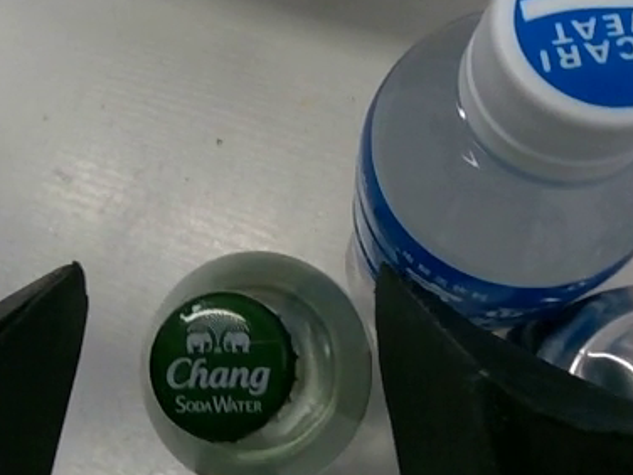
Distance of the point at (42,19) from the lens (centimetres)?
32.1 centimetres
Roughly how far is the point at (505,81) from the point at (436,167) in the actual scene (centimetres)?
3.4 centimetres
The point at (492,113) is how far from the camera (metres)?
0.099 metres
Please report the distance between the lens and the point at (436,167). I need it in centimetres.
12.4 centimetres
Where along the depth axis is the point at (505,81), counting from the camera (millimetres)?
91 millimetres
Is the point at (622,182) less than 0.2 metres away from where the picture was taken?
yep
